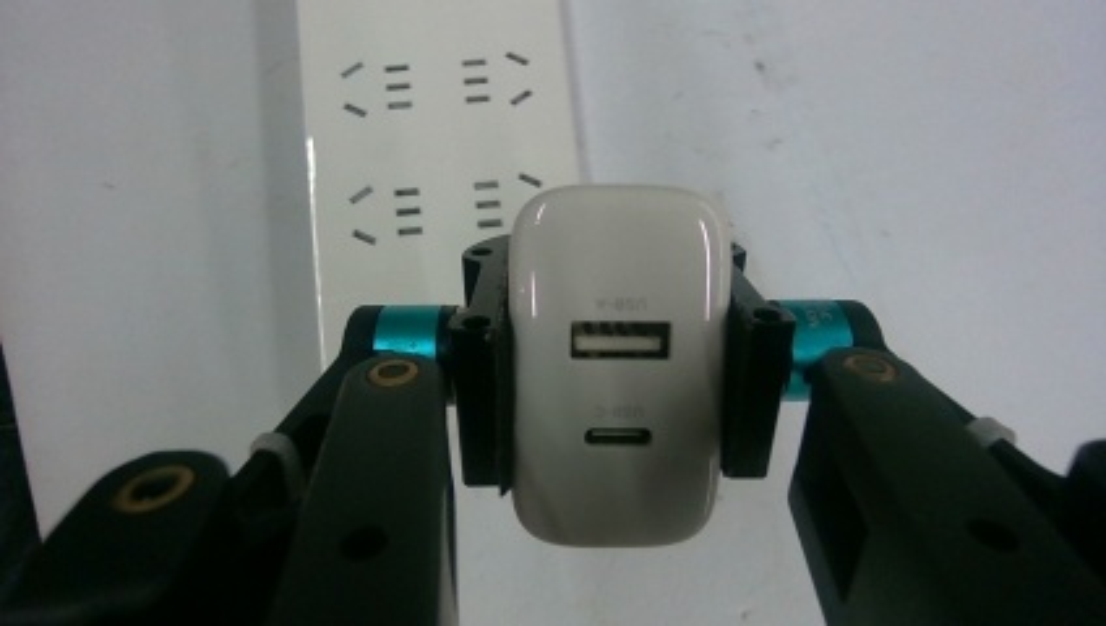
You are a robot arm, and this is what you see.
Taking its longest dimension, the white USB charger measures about 6.0 cm.
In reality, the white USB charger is 3.3 cm wide.
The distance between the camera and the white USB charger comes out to 9.2 cm.
